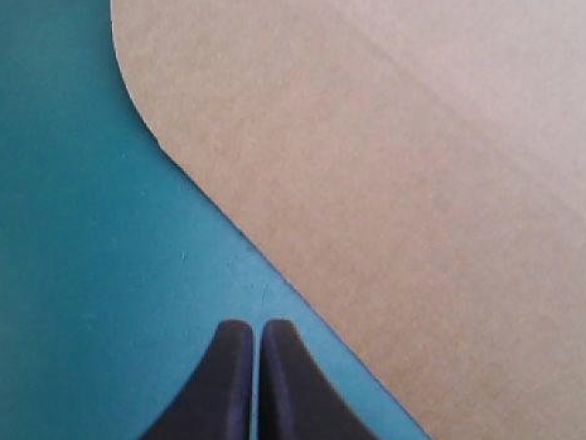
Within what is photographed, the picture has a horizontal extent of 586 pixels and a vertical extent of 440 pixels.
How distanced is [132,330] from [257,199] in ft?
0.257

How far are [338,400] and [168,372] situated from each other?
18.4 centimetres

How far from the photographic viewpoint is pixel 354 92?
0.281m

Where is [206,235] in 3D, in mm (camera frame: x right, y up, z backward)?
(-39, -7, -275)

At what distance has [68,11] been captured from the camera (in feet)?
1.023

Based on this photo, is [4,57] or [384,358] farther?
[4,57]

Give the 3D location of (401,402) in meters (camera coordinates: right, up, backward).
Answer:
(0.042, -0.071, -0.250)

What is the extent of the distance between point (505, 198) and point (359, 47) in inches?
3.64

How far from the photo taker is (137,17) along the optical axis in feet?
0.997

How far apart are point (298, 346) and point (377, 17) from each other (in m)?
0.216

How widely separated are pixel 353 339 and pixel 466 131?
100 millimetres

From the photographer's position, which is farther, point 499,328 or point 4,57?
point 4,57

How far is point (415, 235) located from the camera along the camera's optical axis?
0.263 m

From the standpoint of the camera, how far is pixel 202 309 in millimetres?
267

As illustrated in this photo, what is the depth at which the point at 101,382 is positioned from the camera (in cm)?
26.1

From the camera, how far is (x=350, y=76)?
11.14 inches

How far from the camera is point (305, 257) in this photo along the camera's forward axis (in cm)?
26.5

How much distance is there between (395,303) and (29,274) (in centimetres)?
16.2

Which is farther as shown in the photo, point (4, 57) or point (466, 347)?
point (4, 57)

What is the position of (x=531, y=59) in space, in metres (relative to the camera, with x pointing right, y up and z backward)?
(0.101, 0.068, -0.273)

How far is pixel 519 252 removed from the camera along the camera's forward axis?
0.843 feet
